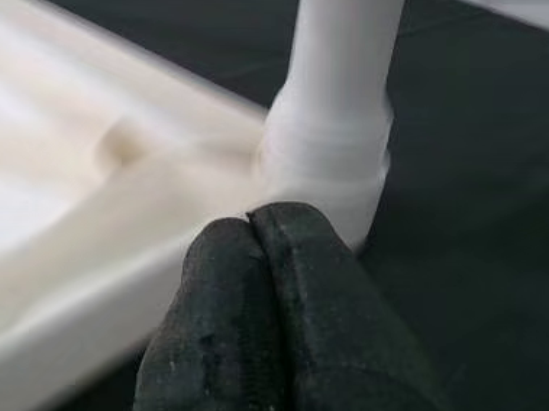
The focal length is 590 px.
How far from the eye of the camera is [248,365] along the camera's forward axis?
0.204 feet

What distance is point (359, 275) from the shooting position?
0.074m

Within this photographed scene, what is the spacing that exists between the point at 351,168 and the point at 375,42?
1.92 inches

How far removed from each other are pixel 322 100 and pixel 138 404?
16.2 cm

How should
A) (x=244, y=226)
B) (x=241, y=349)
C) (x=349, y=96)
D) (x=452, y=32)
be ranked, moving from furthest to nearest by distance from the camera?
(x=452, y=32)
(x=349, y=96)
(x=244, y=226)
(x=241, y=349)

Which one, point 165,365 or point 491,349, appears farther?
point 491,349

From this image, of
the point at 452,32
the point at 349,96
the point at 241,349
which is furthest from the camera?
the point at 452,32

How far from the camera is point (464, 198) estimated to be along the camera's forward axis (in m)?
0.299

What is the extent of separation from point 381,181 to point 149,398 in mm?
187

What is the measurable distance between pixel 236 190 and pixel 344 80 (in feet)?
0.191

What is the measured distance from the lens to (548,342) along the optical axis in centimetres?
22.8

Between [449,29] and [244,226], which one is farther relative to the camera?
[449,29]

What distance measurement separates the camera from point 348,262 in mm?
76

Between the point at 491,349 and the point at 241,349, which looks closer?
the point at 241,349

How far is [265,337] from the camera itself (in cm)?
6.6

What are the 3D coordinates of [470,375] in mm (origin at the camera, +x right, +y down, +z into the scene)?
(67, 59, 213)

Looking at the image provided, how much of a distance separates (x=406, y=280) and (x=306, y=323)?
7.37 inches

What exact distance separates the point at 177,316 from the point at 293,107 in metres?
0.157

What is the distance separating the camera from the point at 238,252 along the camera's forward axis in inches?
3.08

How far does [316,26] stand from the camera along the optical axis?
0.198 metres

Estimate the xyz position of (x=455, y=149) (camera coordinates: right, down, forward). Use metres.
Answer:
(0.101, -0.032, 0.340)

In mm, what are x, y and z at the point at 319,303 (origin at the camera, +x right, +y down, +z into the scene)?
(5, 11, 68)

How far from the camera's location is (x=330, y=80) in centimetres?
20.6
